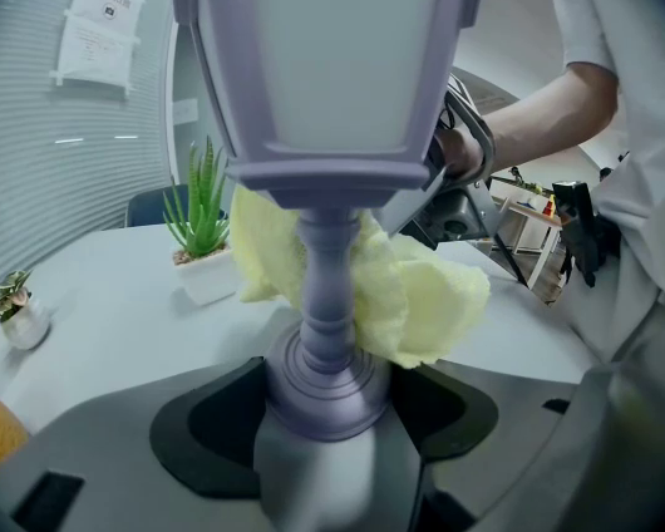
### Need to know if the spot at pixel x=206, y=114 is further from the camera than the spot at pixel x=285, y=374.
Yes

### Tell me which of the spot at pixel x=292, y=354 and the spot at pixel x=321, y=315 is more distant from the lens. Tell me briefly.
The spot at pixel x=292, y=354 is further away.

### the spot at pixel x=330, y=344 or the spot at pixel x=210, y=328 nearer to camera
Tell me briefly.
It's the spot at pixel x=330, y=344.

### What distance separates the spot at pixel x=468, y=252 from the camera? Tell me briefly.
Around 28.5 cm.

